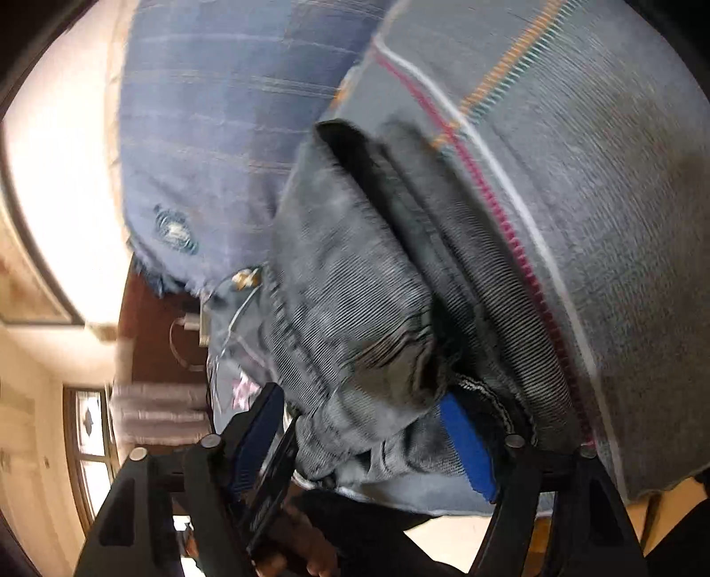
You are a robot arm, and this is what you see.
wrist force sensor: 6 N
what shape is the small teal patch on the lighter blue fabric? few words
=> Roughly round or oval
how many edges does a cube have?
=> A cube has 12 edges.
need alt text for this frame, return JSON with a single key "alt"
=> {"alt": "Wrist camera view of folded dark grey denim in front of a black gripper with blue pads, on a stitched denim surface"}
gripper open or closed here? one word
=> Open
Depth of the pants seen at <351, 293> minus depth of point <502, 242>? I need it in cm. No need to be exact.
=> The pants seen at <351, 293> is 3 cm farther back.
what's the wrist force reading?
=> The wrist force sensor reads 6 N.
